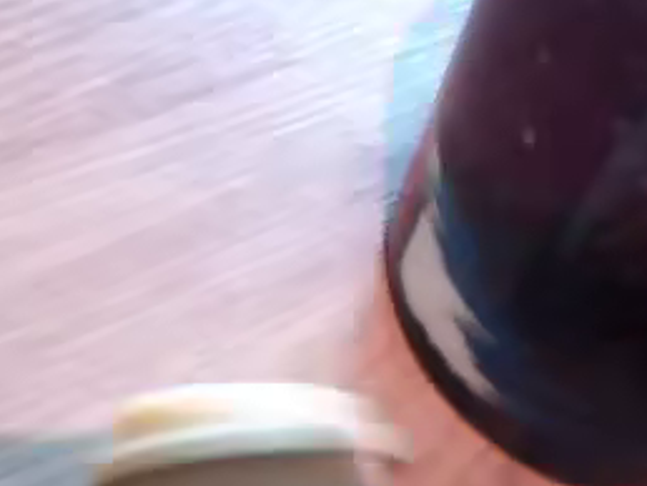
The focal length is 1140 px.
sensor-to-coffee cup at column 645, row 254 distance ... 11.8 cm
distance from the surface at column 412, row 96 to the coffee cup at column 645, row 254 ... 8.0 cm
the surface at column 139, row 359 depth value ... 15.3 cm
